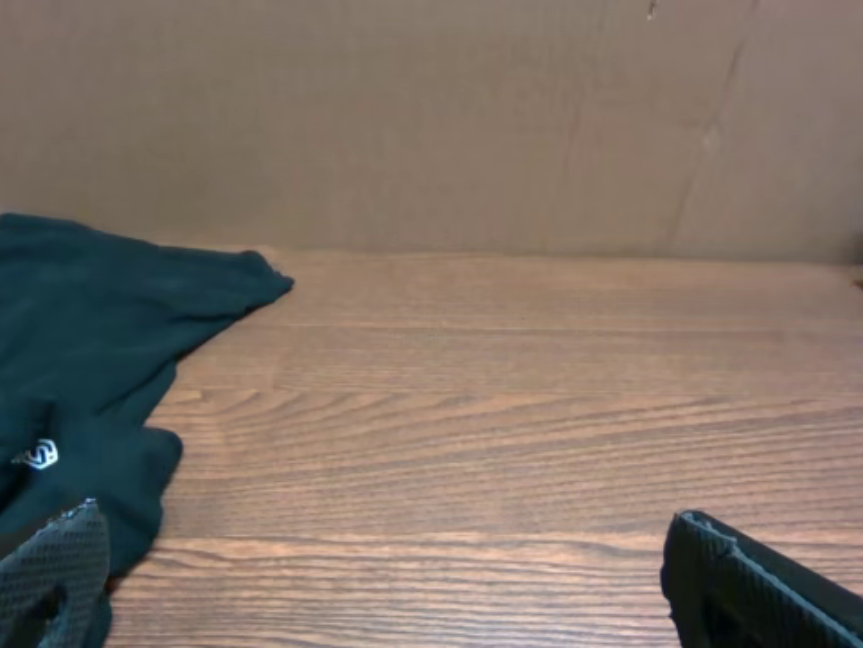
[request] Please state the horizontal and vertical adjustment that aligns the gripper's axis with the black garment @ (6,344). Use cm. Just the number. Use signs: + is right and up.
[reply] [-25.9, -11.2]
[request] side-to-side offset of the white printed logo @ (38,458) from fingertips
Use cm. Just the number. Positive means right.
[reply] -18.5
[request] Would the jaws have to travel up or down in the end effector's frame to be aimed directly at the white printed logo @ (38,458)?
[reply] down
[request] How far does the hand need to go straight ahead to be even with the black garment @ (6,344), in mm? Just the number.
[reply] 274
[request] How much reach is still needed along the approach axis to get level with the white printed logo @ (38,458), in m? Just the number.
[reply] 0.172
